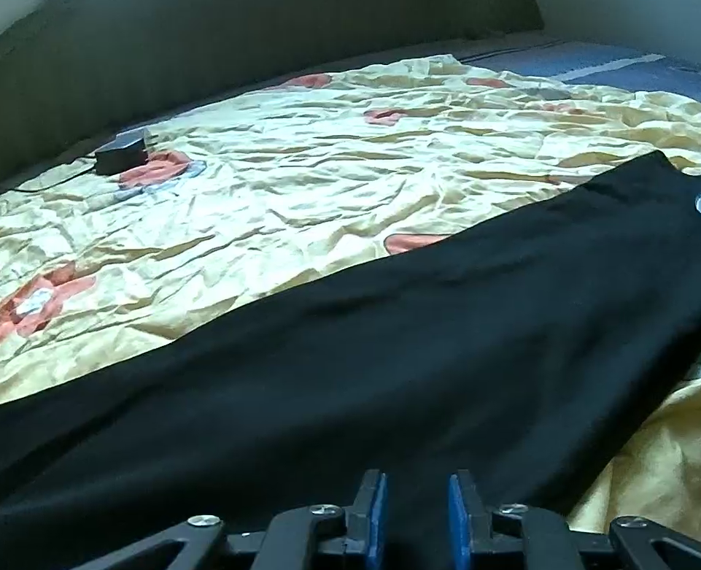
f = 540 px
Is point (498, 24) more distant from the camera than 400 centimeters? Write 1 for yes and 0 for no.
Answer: 0
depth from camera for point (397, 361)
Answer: Around 22.5 centimeters.
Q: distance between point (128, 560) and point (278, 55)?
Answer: Around 139.8 centimeters.
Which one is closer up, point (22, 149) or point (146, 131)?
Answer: Point (146, 131) is closer.
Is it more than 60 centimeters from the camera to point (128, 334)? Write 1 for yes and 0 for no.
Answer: 0
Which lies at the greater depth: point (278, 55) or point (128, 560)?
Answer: I think point (278, 55).
